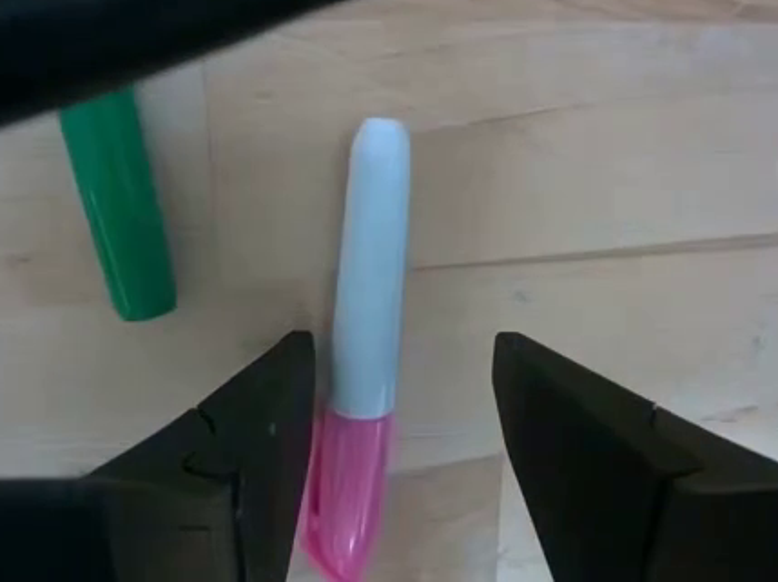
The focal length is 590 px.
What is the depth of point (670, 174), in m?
0.109
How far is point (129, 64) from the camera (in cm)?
7.9
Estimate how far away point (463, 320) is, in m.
0.102
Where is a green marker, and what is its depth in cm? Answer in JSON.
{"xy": [100, 122], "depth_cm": 7.6}
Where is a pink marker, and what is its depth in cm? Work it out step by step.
Location: (354, 426)
Edges: (334, 346), (397, 355)
Size in the image = √((397 - 334)² + (355 - 346)²) = 64 px
Actual size ≈ 1.1 cm
Depth = focal length × actual size / size in the image = 590 × 1.1 / 64 = 10.1 cm
